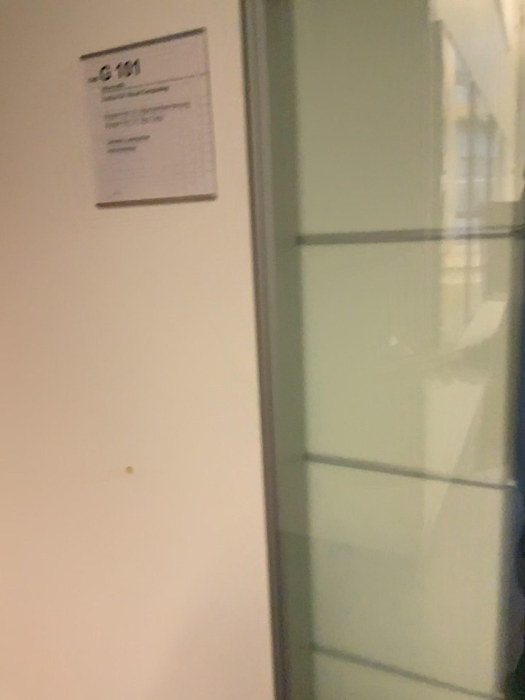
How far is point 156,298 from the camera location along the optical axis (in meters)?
0.90

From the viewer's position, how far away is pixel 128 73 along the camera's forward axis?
2.74 ft

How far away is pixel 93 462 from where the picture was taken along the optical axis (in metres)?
1.03

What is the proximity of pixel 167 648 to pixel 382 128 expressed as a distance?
0.93m

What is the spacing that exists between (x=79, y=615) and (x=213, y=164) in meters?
0.88

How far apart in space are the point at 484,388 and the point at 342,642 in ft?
1.72

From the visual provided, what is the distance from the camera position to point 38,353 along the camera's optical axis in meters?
1.03

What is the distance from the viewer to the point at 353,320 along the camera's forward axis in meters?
0.88

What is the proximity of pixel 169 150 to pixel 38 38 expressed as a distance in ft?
0.98

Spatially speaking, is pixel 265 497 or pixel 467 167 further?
pixel 265 497

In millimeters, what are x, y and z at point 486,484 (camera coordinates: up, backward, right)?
(-204, -840, 324)

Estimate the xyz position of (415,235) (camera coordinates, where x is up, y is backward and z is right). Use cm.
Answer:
(15, -82, 22)

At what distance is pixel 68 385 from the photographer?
102 centimetres

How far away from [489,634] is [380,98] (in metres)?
0.80

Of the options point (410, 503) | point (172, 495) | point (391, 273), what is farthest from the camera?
point (172, 495)

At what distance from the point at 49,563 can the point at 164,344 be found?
1.79ft

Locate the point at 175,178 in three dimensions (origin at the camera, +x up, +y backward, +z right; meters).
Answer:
(0.24, -0.84, -0.12)

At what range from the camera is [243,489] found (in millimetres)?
897

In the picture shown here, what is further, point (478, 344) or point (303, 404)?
point (303, 404)

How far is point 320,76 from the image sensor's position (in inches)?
32.6

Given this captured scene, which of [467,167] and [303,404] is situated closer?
[467,167]

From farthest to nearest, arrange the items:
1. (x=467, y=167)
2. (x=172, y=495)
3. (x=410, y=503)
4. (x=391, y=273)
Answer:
(x=172, y=495), (x=410, y=503), (x=391, y=273), (x=467, y=167)

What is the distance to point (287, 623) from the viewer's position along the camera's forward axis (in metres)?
0.96
